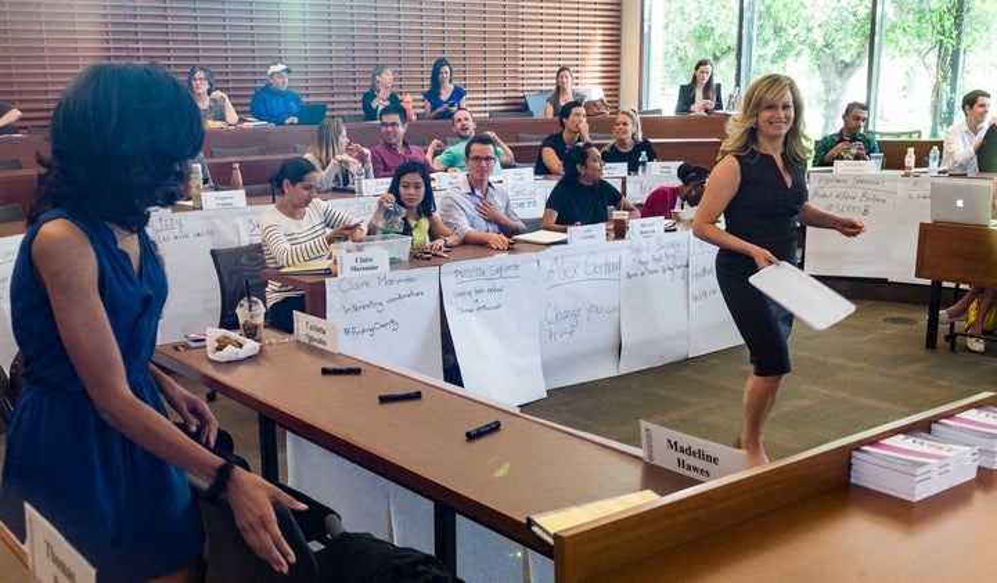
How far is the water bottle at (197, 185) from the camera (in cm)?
524.2
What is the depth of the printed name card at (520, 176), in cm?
652.7
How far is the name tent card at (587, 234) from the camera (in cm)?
462.1
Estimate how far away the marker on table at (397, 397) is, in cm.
240.4
